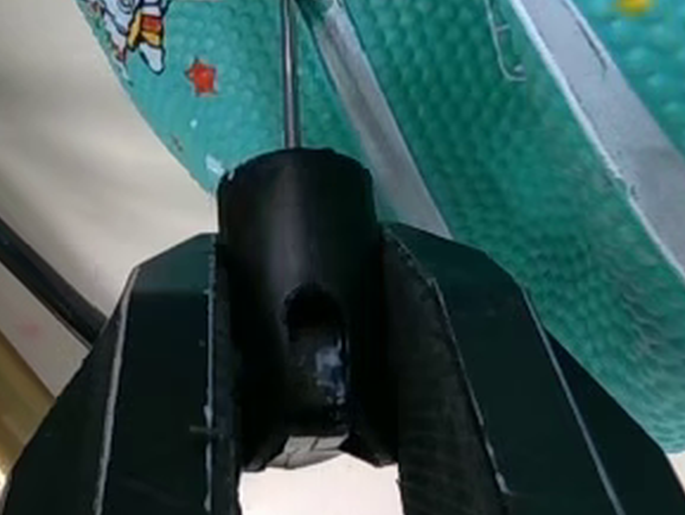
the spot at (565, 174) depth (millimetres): 102
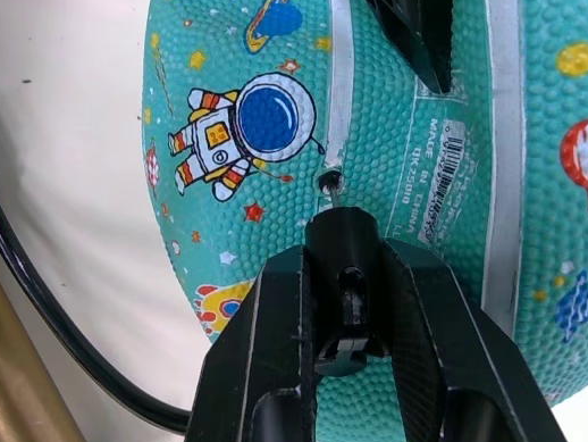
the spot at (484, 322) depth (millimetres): 69
